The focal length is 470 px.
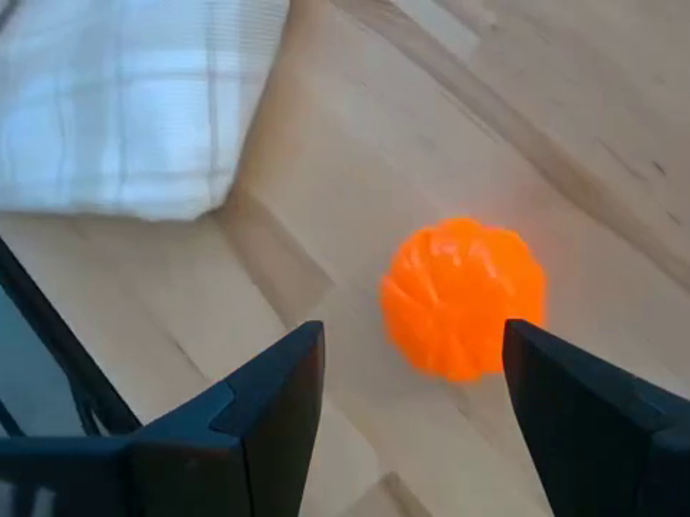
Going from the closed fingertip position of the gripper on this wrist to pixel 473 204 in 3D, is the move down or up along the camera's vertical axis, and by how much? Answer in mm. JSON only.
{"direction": "up", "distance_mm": 38}

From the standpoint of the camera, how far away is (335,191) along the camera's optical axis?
0.620 ft

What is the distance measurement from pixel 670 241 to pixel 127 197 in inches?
7.90

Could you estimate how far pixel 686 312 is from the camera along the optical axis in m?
0.140

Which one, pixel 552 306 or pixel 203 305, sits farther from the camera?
pixel 203 305

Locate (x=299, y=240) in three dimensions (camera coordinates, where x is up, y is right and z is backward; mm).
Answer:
(8, -19, -198)

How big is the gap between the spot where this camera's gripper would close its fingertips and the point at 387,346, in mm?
78

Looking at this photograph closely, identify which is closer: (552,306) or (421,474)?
(552,306)

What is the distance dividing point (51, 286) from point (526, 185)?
0.257 meters

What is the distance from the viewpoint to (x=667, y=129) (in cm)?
13.8

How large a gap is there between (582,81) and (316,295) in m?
0.126

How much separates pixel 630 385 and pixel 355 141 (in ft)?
0.450

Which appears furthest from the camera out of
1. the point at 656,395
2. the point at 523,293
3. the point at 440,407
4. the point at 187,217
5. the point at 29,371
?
the point at 29,371

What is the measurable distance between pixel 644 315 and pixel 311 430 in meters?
0.117

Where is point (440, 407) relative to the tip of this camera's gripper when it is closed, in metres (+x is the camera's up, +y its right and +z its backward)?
(-0.039, 0.020, -0.069)

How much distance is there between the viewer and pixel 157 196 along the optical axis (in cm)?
19.2

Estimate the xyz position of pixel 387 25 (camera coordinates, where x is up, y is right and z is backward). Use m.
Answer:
(0.087, 0.016, -0.174)

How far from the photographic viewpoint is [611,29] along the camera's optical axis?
0.467ft

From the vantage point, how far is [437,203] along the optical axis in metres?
0.171

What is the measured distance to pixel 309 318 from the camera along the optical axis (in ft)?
0.655

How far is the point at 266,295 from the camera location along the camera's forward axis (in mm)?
208

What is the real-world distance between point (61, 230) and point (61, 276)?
1.00 inches

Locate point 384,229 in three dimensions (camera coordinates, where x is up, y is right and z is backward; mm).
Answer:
(11, 16, -181)

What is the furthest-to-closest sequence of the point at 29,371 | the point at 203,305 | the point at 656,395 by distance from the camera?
the point at 29,371, the point at 203,305, the point at 656,395

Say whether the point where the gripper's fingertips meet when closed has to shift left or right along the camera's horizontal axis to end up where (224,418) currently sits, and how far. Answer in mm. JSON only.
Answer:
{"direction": "left", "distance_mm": 33}

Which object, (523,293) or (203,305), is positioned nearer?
(523,293)

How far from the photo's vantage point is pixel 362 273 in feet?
0.612
